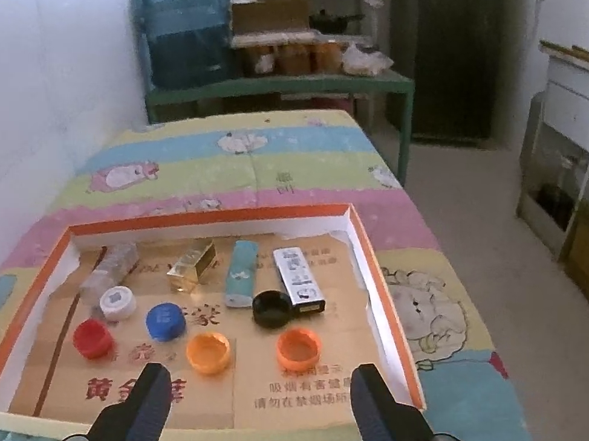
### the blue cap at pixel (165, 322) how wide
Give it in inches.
1.2

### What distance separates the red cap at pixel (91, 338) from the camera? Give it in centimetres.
26.0

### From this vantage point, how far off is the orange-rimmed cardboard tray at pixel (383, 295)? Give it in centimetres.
26.7

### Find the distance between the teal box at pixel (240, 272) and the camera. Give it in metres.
0.311

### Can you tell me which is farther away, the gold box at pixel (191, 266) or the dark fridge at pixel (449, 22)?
dark fridge

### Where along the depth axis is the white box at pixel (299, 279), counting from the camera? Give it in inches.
11.8

